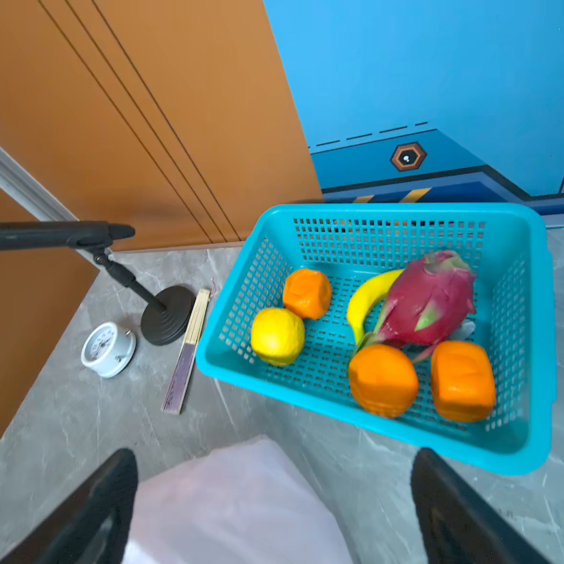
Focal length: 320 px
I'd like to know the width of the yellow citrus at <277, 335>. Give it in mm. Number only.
72
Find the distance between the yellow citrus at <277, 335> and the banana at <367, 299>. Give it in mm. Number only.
133
